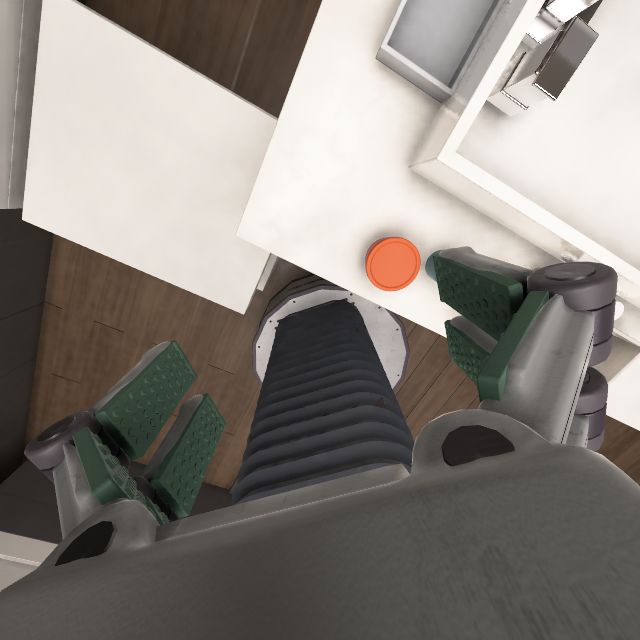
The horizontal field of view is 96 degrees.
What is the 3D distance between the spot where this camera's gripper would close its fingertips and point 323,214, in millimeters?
329

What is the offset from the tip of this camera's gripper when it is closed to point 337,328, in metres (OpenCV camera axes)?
(0.049, 0.010, 0.651)

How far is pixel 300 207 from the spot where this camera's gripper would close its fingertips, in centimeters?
33.1

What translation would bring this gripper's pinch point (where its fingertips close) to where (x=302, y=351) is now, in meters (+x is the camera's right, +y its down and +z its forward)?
(-0.043, 0.067, 0.594)

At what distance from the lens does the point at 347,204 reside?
409 mm

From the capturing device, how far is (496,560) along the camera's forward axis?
24mm

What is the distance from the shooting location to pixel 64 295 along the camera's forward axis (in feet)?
3.968

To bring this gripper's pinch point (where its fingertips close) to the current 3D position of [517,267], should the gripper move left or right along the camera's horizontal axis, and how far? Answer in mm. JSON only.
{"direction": "right", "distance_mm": 56}

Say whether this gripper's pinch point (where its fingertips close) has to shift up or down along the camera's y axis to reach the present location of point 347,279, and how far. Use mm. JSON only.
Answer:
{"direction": "up", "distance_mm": 77}

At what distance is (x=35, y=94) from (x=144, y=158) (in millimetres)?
177

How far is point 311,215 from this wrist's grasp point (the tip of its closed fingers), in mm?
329

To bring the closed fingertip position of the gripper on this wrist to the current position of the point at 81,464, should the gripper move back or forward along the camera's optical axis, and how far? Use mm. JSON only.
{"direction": "back", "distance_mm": 65}

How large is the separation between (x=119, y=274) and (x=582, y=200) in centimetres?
142.9

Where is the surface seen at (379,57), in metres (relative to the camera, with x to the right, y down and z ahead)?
(0.070, -0.310, 0.338)

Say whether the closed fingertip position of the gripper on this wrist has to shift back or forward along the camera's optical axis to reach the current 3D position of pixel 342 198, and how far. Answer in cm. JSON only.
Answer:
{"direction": "forward", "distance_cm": 27.7}

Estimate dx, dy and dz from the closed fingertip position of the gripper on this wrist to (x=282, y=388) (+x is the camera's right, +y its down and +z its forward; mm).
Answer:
(-80, 135, 489)

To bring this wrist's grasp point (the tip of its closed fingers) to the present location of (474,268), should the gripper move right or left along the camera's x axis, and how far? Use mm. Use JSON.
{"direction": "right", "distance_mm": 49}

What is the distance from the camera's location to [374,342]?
104.4 centimetres

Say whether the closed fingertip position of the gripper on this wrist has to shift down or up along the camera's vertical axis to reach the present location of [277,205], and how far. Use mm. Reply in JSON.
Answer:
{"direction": "up", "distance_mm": 176}

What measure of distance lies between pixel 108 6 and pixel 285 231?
1.094 meters
